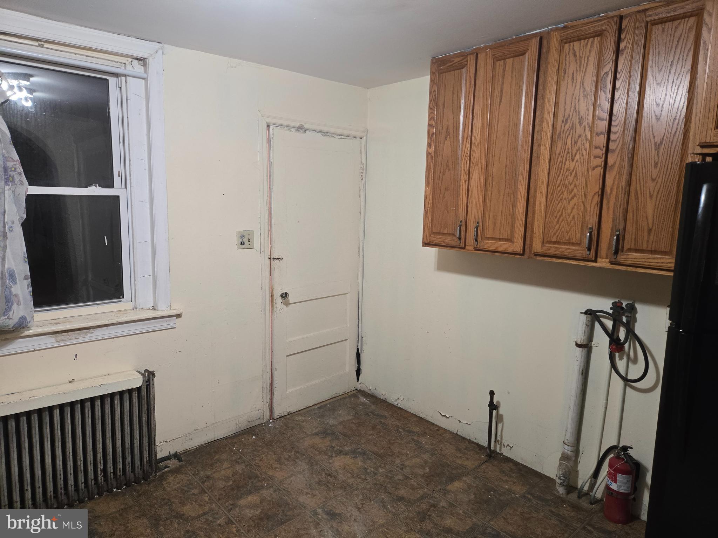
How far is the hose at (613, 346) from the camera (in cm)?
235.6
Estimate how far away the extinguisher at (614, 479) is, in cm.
241.1
